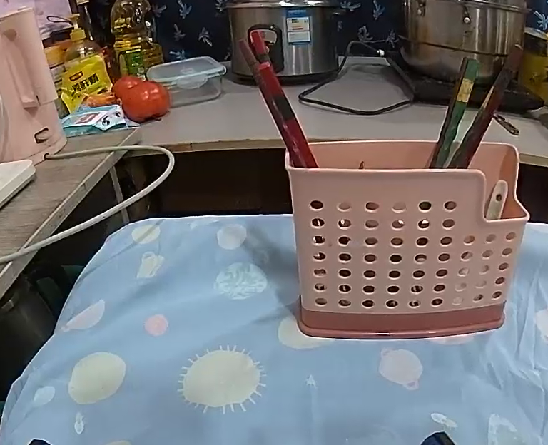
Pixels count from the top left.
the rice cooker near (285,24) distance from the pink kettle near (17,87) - 53 cm
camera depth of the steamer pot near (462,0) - 68 cm
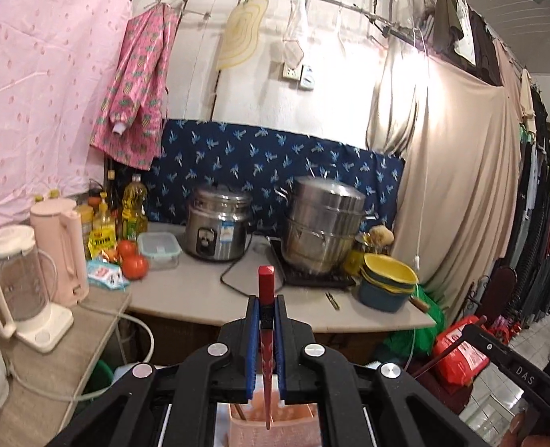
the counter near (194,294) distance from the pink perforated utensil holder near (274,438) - 50 cm
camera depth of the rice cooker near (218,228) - 84 cm
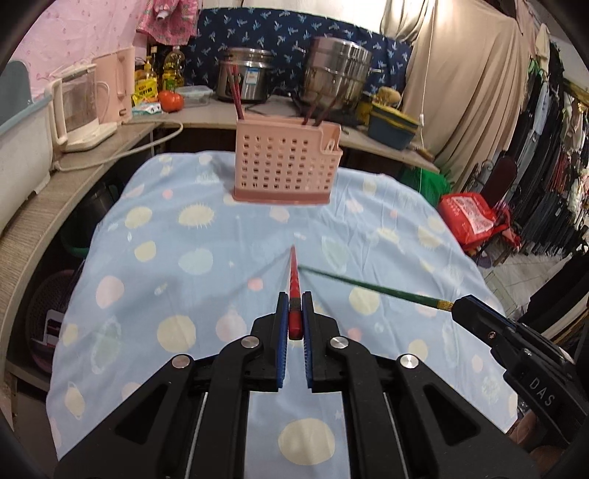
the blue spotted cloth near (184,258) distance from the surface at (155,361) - 14 cm
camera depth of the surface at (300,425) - 16 cm
